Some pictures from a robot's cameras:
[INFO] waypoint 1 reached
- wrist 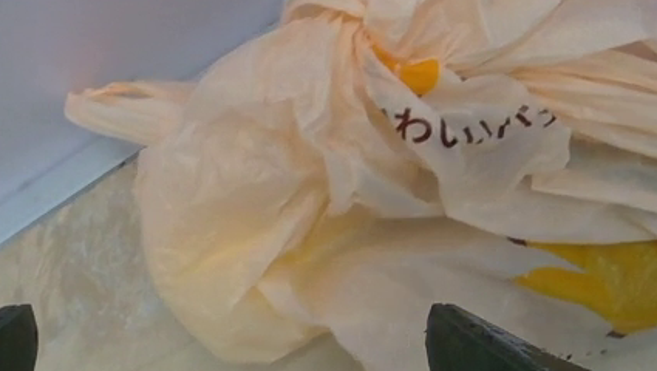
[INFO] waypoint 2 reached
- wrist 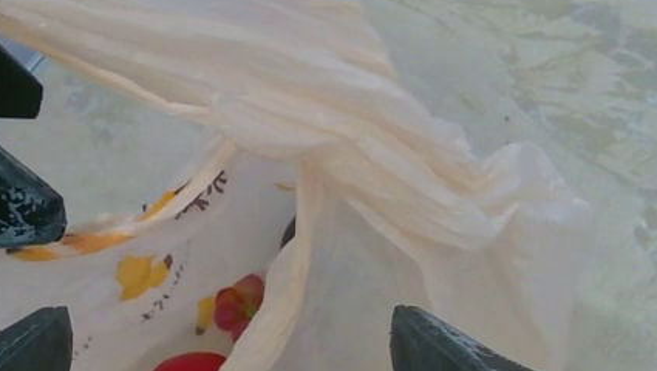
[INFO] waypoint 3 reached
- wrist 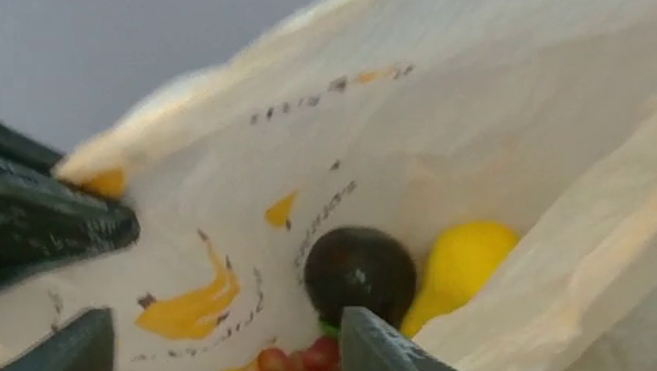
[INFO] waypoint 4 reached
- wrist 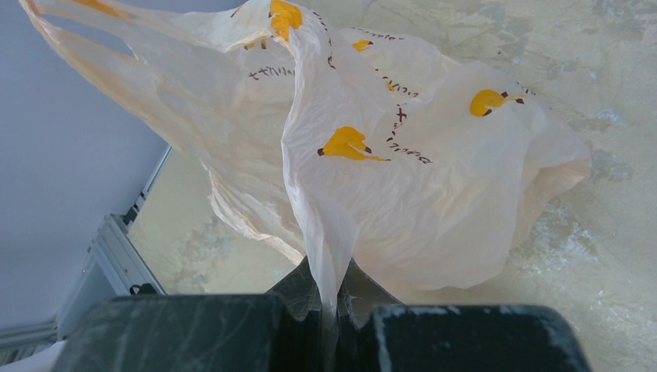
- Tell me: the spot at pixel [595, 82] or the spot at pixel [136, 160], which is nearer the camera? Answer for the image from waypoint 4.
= spot at pixel [595, 82]
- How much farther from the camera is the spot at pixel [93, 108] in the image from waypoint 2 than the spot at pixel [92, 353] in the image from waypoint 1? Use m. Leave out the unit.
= 0.246
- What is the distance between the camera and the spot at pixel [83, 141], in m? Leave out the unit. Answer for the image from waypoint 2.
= 0.535
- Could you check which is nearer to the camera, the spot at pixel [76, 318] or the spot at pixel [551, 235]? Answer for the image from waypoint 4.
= spot at pixel [551, 235]
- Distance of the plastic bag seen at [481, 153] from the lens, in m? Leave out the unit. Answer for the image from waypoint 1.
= 0.200
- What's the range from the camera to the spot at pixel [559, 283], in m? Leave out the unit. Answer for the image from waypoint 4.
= 0.332
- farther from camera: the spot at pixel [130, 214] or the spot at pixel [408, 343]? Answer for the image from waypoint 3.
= spot at pixel [130, 214]
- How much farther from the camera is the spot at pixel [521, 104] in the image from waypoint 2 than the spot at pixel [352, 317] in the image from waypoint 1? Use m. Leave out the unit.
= 0.244
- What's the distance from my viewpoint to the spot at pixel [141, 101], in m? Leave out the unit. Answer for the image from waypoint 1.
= 0.264
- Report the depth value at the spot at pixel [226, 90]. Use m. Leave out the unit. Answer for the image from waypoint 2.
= 0.180
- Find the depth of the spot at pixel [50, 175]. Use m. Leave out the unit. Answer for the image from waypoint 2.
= 0.527
